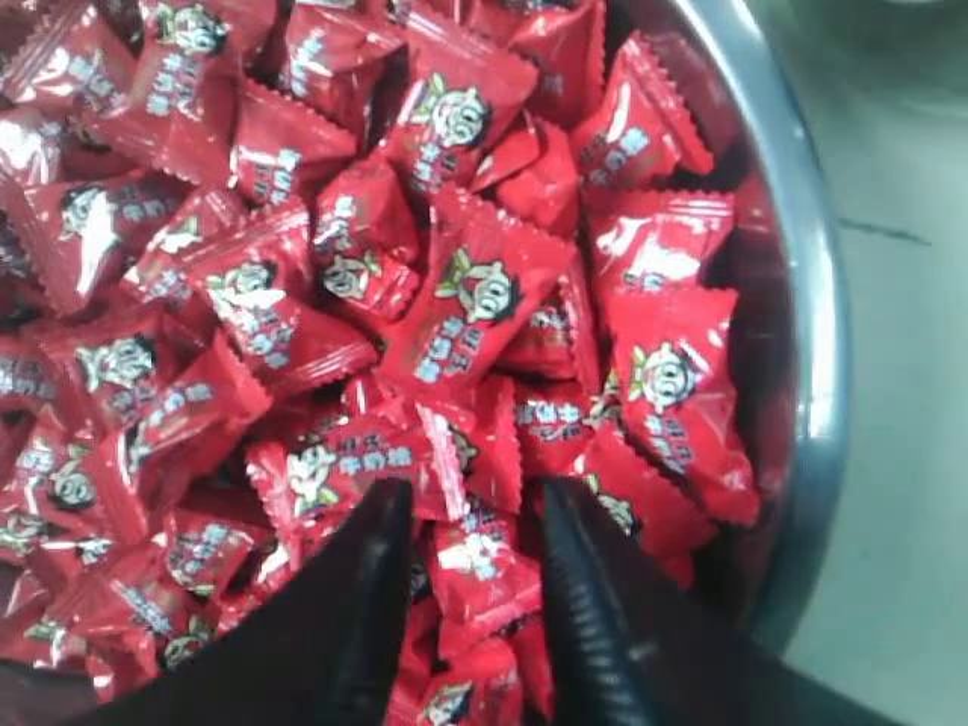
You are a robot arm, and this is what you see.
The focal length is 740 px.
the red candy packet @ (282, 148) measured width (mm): 23
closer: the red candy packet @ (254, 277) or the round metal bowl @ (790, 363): round metal bowl
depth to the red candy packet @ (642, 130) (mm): 143
